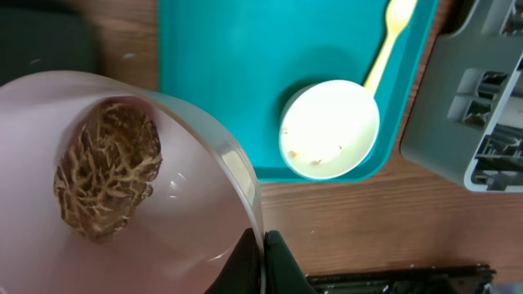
- object width the white bowl near (329, 127): 116 millimeters
- the yellow spoon near (396, 11) z distance from camera: 300 millimeters
